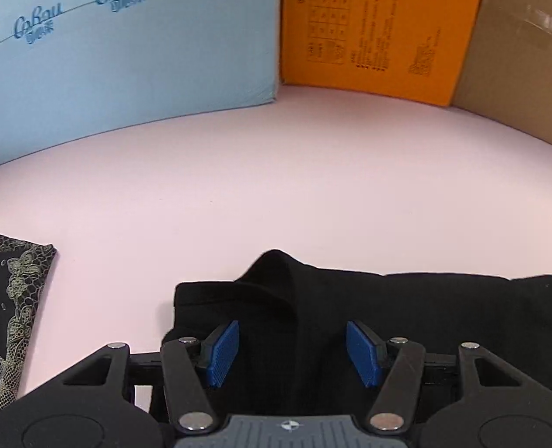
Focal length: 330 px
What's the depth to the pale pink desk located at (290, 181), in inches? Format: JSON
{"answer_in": 9.5}
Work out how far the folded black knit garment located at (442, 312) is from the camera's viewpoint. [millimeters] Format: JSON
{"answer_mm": 163}
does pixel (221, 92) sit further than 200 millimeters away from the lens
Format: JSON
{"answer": true}
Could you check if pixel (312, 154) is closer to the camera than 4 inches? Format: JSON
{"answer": false}
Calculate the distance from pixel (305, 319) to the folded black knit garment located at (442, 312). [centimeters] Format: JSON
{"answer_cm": 8.1}
